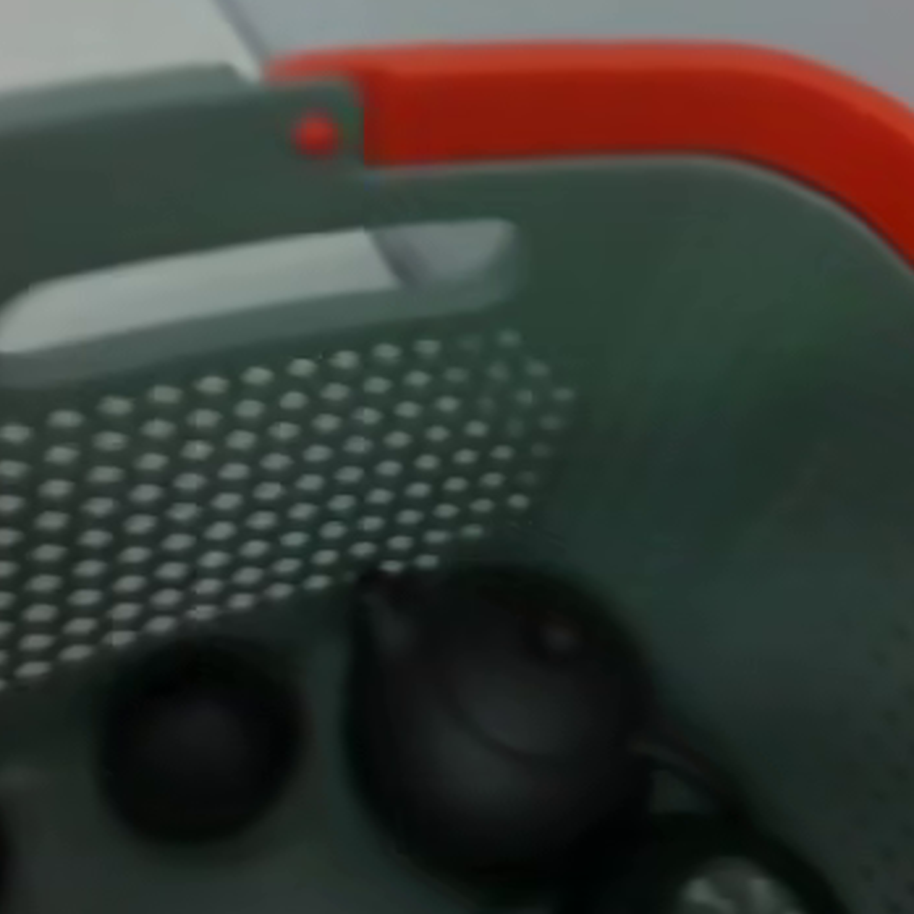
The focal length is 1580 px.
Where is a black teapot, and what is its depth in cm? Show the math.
Pixel: (498, 695)
Opposite edges: (498, 569), (498, 876)
Size in the image = 876 - 569 = 307 px
Actual size ≈ 7.3 cm
Distance = focal length * actual size / size in the image = 1580 * 7.3 / 307 = 37.6 cm
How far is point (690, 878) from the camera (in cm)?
36.4
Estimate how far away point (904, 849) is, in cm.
37.3
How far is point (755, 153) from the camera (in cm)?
34.5
